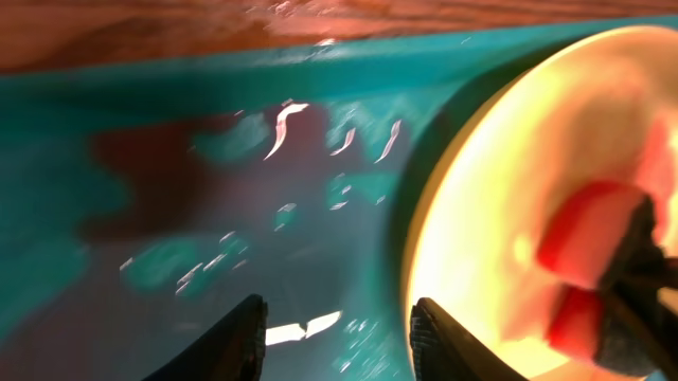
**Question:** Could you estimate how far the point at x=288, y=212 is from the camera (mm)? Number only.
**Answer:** 123

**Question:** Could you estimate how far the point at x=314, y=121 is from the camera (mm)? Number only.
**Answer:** 117

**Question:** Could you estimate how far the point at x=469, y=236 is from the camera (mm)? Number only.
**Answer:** 126

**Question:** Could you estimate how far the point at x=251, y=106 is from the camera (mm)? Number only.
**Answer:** 110

